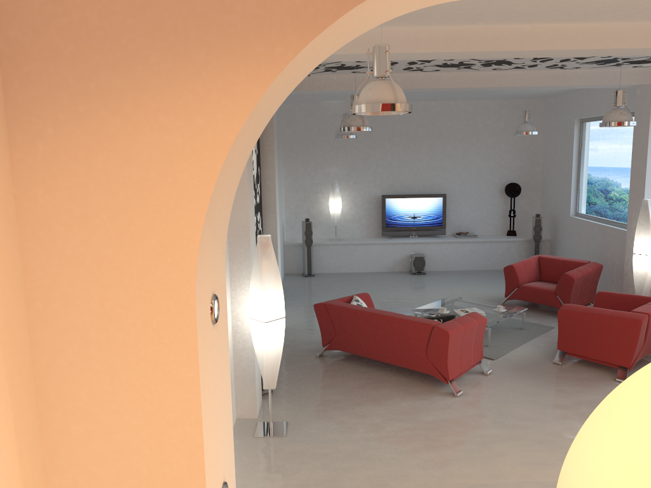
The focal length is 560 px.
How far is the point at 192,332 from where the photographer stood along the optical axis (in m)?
1.67

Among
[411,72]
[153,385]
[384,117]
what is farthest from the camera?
[384,117]

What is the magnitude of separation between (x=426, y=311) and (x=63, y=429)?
6.41 m

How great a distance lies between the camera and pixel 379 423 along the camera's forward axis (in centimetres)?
519

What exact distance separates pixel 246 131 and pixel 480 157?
431 inches

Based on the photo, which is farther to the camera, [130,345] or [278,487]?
[278,487]

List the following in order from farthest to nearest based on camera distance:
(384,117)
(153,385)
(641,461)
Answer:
(384,117)
(641,461)
(153,385)

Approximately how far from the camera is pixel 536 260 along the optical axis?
30.2ft

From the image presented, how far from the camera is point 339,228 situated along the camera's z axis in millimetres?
12210

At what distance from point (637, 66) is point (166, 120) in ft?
24.7

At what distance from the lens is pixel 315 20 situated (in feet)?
5.03

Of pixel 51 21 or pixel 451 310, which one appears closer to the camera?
pixel 51 21

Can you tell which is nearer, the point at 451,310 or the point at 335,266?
the point at 451,310

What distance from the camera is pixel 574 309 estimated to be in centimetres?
639

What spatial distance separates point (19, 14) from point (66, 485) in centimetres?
139

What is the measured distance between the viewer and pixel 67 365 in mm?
1690

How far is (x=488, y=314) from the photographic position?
756cm

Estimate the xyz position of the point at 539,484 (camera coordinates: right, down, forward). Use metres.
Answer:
(1.59, 1.79, 4.20)

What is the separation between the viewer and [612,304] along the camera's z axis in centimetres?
692

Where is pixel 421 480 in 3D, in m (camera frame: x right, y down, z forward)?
(0.73, 1.80, 4.28)

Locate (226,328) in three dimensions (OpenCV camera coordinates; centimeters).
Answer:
(-38, 32, 216)

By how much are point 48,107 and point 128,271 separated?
0.50m

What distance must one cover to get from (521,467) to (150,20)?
4248 millimetres
